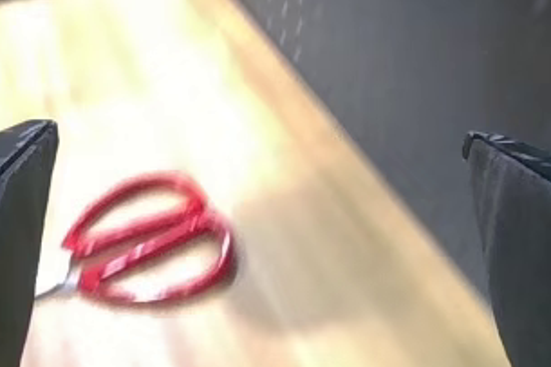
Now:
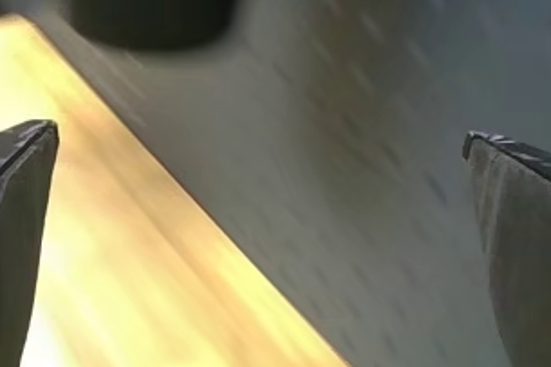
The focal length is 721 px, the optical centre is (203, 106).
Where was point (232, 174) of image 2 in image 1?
[415, 135]
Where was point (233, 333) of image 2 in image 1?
[402, 300]
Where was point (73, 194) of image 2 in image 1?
[244, 141]
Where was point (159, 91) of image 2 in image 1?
[344, 44]
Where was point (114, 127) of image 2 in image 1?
[289, 80]
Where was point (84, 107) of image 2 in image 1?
[260, 58]
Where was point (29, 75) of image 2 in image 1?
[208, 22]
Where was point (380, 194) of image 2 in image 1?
out of view
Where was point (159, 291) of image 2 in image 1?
[326, 248]
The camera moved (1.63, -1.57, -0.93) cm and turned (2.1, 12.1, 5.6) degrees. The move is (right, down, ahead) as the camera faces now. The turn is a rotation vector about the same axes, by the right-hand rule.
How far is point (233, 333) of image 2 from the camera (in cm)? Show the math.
Same point in image 1: (402, 300)
Lens distortion: small
With the camera's turn undone = (402, 300) rotated by (-2.1, -12.1, -5.6) degrees = (265, 308)
Disparity in x = 265 - 233 = 32 px
Pixels from centre = 265 - 203 = 62 px
Depth = (focal length * move right - pixels from centre * move ahead) / disparity = (721 * 1.63 - 62 * (-0.93)) / 32 = (1175.23 - (-57.66)) / 32 = 1232.89 / 32 = 38.5 cm
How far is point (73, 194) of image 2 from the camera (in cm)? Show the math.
Same point in image 1: (244, 141)
Lens distortion: small
With the camera's turn undone = (244, 141) rotated by (-2.1, -12.1, -5.6) degrees = (96, 171)
Disparity in x = 96 - 73 = 23 px
Pixels from centre = 96 - 203 = -107 px
Depth = (focal length * move right - pixels from centre * move ahead) / disparity = (721 * 1.63 - (-107) * (-0.93)) / 23 = (1175.23 - 99.51) / 23 = 1075.72 / 23 = 46.8 cm
